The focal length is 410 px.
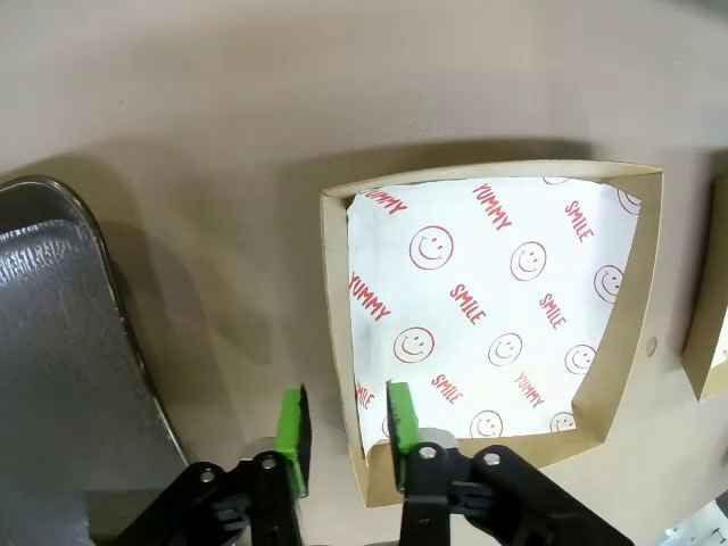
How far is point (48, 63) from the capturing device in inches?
4.36

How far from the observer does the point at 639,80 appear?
14.2cm

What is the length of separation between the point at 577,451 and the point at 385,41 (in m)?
0.208

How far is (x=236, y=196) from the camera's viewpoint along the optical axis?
0.470 ft

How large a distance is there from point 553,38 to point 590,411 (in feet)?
0.595

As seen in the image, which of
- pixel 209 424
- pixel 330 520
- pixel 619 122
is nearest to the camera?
pixel 619 122

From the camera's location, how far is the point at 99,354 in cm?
15.5

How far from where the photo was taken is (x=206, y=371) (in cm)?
16.9

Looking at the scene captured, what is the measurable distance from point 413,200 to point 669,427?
28.5cm

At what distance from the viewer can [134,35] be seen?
115 millimetres

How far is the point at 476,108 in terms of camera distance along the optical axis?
0.141 m

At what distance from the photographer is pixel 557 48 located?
0.134 m

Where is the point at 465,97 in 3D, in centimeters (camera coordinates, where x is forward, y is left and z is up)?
(13.9, -4.0, 6.8)

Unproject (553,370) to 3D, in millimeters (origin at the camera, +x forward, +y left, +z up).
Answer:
(191, -100, -45)

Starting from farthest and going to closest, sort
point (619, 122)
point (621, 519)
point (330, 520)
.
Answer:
point (621, 519) > point (330, 520) > point (619, 122)

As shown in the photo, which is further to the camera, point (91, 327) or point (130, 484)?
point (130, 484)

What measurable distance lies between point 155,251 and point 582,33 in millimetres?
196

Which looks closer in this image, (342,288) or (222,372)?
(342,288)

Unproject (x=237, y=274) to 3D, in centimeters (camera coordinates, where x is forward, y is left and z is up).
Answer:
(15.5, 4.6, 0.3)

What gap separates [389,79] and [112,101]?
0.102 m

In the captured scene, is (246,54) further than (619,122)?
No

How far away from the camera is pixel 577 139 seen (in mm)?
150

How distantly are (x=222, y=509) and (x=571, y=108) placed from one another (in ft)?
0.607
